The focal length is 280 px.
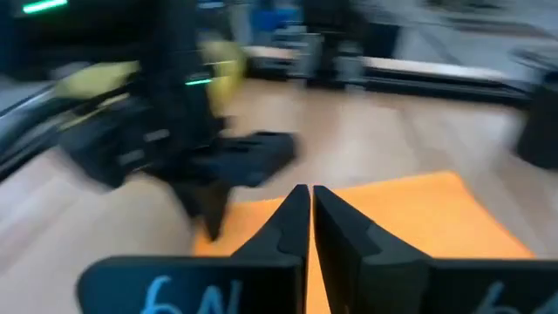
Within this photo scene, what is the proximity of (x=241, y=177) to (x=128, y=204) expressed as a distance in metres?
0.181

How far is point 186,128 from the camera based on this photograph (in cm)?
18.3

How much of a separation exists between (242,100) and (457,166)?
33.6 cm

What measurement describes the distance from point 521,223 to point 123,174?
38.3cm

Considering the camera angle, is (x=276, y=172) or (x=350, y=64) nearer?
(x=276, y=172)

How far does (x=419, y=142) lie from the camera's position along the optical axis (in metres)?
0.410

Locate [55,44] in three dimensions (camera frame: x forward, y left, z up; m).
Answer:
(0.128, 0.102, 0.051)

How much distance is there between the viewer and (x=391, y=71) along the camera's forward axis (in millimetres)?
558

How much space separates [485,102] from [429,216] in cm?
35.4

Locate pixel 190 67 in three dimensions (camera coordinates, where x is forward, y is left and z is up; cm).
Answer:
(17.7, 5.5, 5.6)

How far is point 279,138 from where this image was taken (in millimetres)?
192

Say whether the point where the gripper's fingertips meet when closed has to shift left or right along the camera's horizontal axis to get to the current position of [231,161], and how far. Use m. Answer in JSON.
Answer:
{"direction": "left", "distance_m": 0.040}

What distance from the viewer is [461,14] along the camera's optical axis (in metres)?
3.647

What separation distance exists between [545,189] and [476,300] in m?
0.433

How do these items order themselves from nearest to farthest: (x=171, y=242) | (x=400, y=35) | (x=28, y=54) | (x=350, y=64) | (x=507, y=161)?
(x=28, y=54), (x=171, y=242), (x=507, y=161), (x=350, y=64), (x=400, y=35)

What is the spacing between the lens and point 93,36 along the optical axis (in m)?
0.135

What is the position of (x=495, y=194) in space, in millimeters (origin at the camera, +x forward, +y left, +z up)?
(333, -259, -46)

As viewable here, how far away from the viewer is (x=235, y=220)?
0.279 m

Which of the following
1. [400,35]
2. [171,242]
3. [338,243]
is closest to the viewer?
[338,243]

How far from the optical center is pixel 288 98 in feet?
1.628

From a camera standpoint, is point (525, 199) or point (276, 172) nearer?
point (276, 172)

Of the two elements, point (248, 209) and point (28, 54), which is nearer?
point (28, 54)

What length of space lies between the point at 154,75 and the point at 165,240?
15.9 centimetres

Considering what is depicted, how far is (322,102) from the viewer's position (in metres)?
0.491

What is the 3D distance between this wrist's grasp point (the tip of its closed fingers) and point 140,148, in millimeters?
114

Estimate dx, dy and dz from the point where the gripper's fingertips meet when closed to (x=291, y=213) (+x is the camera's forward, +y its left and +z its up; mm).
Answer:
(-27, 7, 2)

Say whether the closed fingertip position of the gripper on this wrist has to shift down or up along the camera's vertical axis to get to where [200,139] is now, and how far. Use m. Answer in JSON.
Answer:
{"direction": "up", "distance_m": 0.030}
